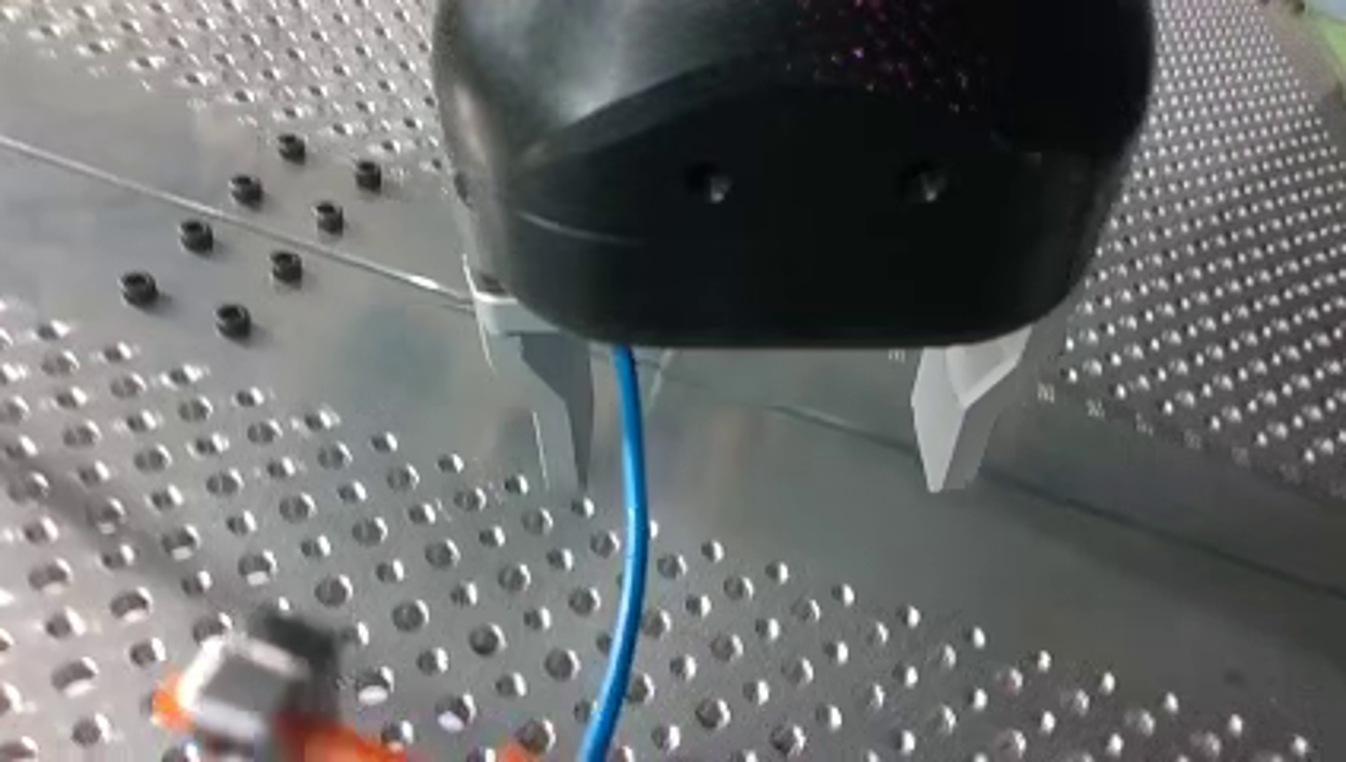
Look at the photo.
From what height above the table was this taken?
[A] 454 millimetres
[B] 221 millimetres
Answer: B
